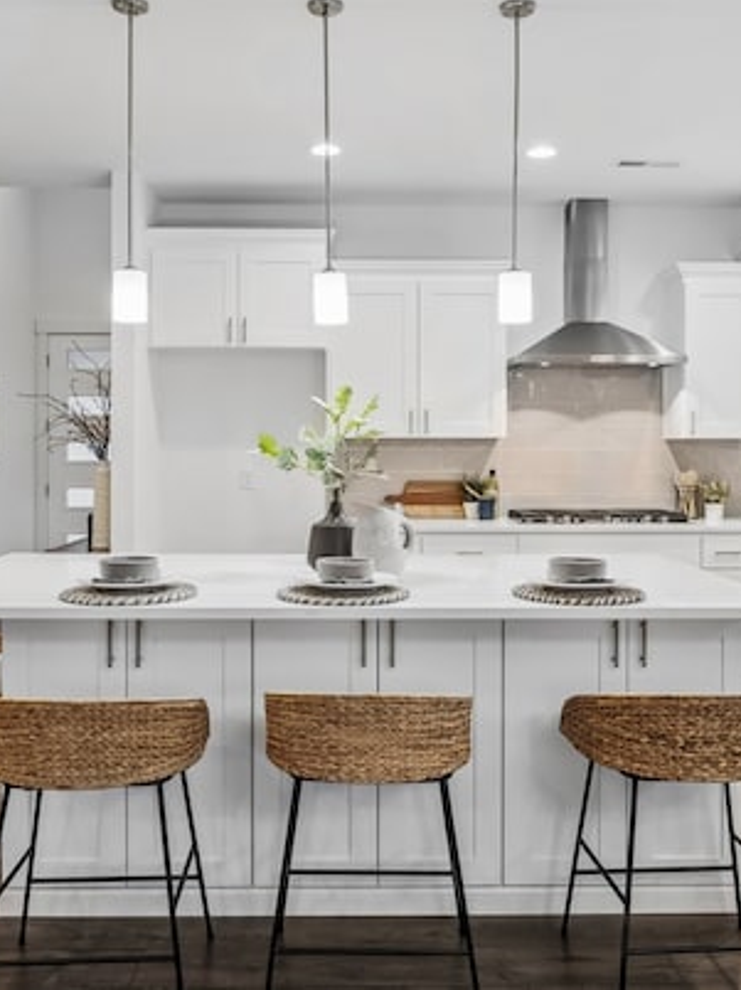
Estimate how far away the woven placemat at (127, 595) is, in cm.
243.4
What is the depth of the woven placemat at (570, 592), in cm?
241.6
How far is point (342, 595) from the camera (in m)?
2.43
